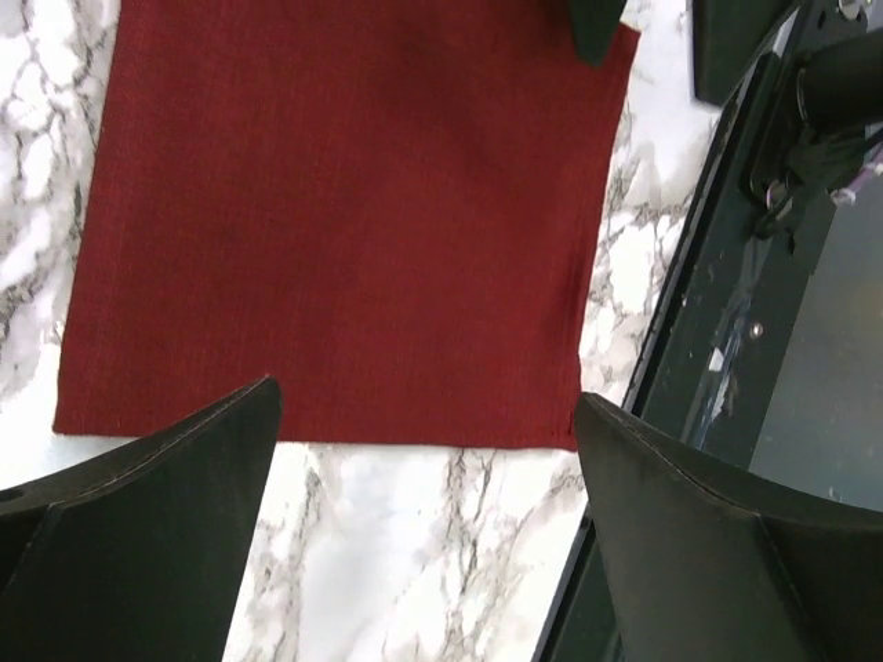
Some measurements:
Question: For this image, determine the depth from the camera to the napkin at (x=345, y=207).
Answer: 24.6 cm

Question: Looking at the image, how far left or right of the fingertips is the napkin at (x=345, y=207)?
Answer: left: 3.9 cm

